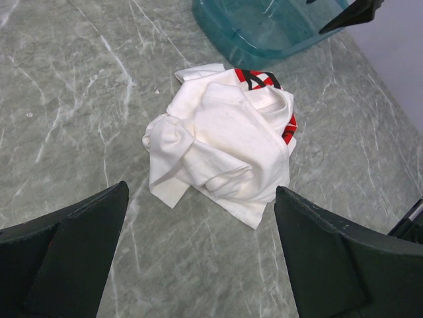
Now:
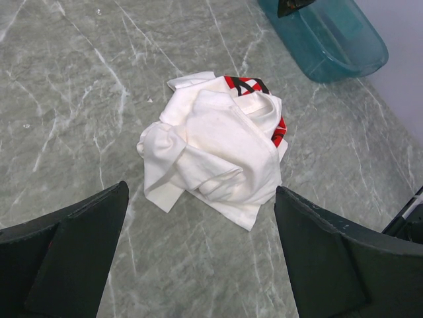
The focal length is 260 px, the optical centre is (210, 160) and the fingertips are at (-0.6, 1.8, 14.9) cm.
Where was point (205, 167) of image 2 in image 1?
[213, 163]
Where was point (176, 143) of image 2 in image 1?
[183, 137]
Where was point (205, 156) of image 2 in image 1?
[213, 151]
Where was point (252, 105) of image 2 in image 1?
[262, 100]
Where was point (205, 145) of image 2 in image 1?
[214, 140]
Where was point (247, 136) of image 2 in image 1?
[257, 132]
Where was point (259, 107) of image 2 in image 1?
[270, 103]
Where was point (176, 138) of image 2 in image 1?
[183, 132]
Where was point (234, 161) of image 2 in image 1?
[243, 158]
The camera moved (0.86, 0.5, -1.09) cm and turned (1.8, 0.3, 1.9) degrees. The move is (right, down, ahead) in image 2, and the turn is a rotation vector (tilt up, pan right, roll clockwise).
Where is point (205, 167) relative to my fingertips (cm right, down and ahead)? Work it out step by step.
In image 1: (213, 163)
Lens distortion: small
Corrected for the turn = (213, 163) rotated by (-1.8, -0.3, -1.9) degrees = (212, 171)
Shift in x = 212 - 205 = 7 px, too small to triangulate
Depth ≈ 33.4 cm
Right of the camera = (x - centre x) × depth / focal length = (205 - 210) × 33.4 / 260 = -0.6 cm
Down from the camera = (y - centre y) × depth / focal length = (167 - 160) × 33.4 / 260 = 0.9 cm
Offset = (right, down, depth) - fingertips = (-0.6, 0.9, 33.4) - (-0.6, 1.8, 14.9) = (0.0, -0.9, 18.5) cm
Between the fingers? no
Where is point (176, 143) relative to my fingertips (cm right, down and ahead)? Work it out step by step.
In image 1: (183, 137)
Lens distortion: small
Corrected for the turn = (183, 137) rotated by (-1.8, -0.3, -1.9) degrees = (181, 146)
Shift in x = 181 - 176 = 5 px, too small to triangulate
Depth ≈ 32.8 cm
Right of the camera = (x - centre x) × depth / focal length = (176 - 210) × 32.8 / 260 = -4.3 cm
Down from the camera = (y - centre y) × depth / focal length = (143 - 160) × 32.8 / 260 = -2.1 cm
Offset = (right, down, depth) - fingertips = (-4.3, -2.1, 32.8) - (-0.6, 1.8, 14.9) = (-3.7, -3.9, 17.9) cm
Between the fingers? no
